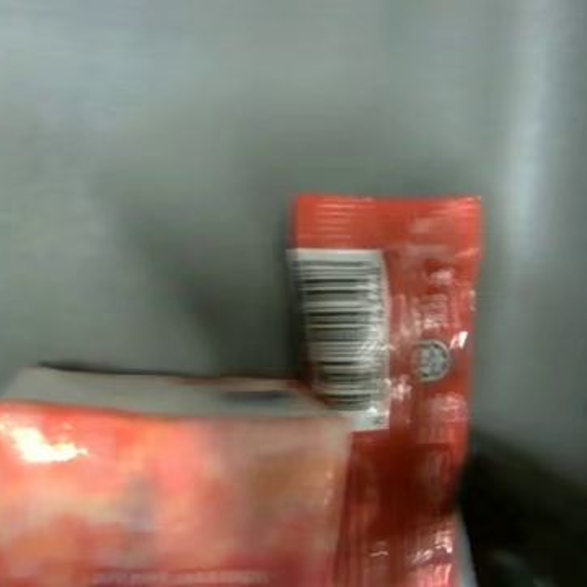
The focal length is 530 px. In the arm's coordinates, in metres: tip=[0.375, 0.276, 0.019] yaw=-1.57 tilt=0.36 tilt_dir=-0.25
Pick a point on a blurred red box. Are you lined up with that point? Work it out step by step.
Blurred red box: pixel (163, 480)
Going straight down, the gripper lands at: (215, 482)
Gap right in the image ≈ -0.009 m
Gap up in the image ≈ 0.010 m
Image right, in the arm's axes = (cos(yaw), sin(yaw)) = (cos(-1.57), sin(-1.57)) = (0.001, -1.000)
Image up, in the arm's axes = (-sin(yaw), cos(yaw)) = (1.000, 0.001)
Move = gap right × image right + gap up × image up = -0.009 × (0.001, -1.000) + 0.010 × (1.000, 0.001) = (0.010, 0.009) m
Target = tip + move = (0.375, 0.276) + (0.010, 0.009) = (0.385, 0.285) m
Length of the move = √(0.010² + 0.009²) = 0.013 m
Lined up (within 0.02 m)? 0.013 < 0.02, so yes
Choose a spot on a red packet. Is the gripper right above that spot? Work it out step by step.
Red packet: pixel (392, 310)
Going straight down, the gripper lands at: (215, 482)
Gap right in the image ≈ 0.029 m
Gap up in the image ≈ 0.032 m
Image right, in the arm's axes = (cos(yaw), sin(yaw)) = (cos(-1.57), sin(-1.57)) = (0.001, -1.000)
Image up, in the arm's axes = (-sin(yaw), cos(yaw)) = (1.000, 0.001)
Move = gap right × image right + gap up × image up = 0.029 × (0.001, -1.000) + 0.032 × (1.000, 0.001) = (0.032, -0.029) m
Target = tip + move = (0.375, 0.276) + (0.032, -0.029) = (0.407, 0.247) m
Length of the move = √(0.032² + (-0.029)²) = 0.043 m
Lined up (within 0.02 m)? 0.043 ≥ 0.02, so no
